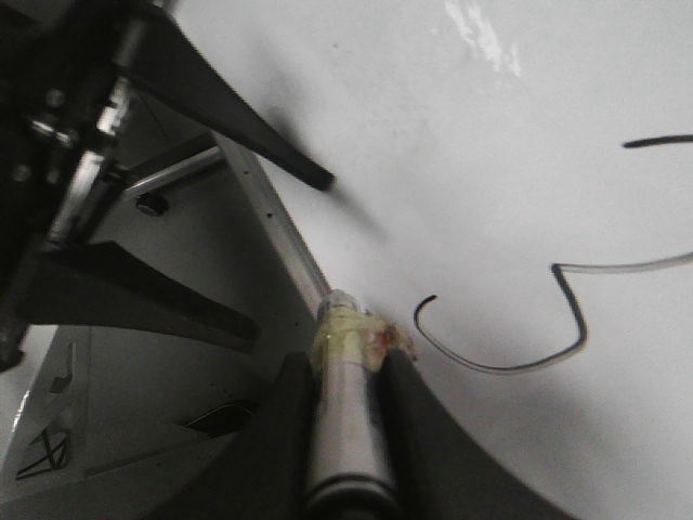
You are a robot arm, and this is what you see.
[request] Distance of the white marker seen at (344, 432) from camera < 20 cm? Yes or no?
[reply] yes
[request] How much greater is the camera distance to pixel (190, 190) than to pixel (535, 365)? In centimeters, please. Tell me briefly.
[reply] Roughly 119.6 cm.
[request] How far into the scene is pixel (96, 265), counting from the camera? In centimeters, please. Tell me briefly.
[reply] Maybe 17.7 cm.
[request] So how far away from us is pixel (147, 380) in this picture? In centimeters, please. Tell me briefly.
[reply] Roughly 123.2 cm.
